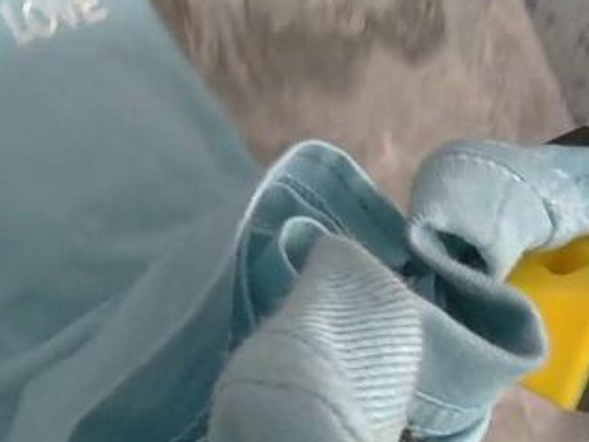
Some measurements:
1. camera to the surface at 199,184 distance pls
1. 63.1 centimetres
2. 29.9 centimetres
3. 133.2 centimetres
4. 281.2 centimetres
2. 29.9 centimetres
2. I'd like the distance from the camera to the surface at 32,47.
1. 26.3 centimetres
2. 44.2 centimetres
1. 26.3 centimetres
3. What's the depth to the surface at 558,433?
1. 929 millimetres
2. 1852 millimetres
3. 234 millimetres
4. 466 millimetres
4. 466 millimetres
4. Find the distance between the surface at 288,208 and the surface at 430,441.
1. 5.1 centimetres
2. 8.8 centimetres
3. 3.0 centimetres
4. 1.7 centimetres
1. 5.1 centimetres
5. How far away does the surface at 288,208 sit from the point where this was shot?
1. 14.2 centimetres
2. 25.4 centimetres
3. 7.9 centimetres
1. 14.2 centimetres
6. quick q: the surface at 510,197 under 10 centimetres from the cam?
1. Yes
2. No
2. No
